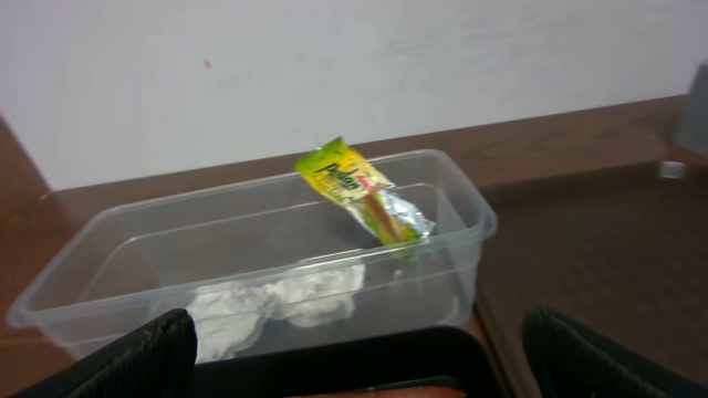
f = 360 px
So is pixel (386, 91) further from the camera than 230 mm, would you say? (yes/no) yes
Find the depth of pixel (424, 201). A rough figure will do. Answer in a sentence. That's 329 mm.
i need the depth for pixel (542, 71)
A rough figure will do. Answer in a sentence. The depth is 562 mm.
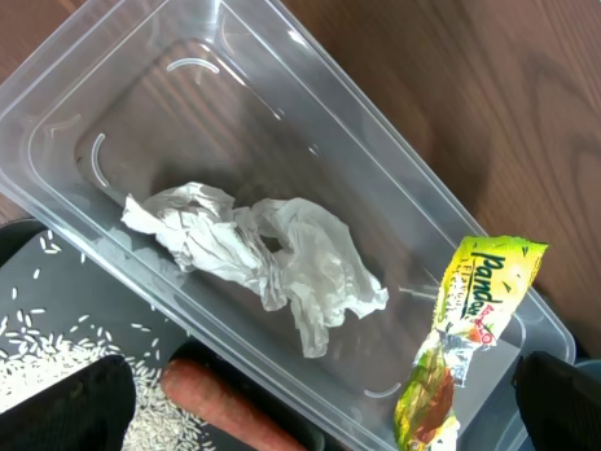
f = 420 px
So is pixel (9, 99) further from the camera than 300 mm, would you say? (yes/no) no
Find the depth of pixel (299, 255). A rough figure will do. Answer in a sentence. That's 273 mm.
i need the depth for pixel (189, 202)
A rough figure will do. Answer in a sentence. The depth is 238 mm.
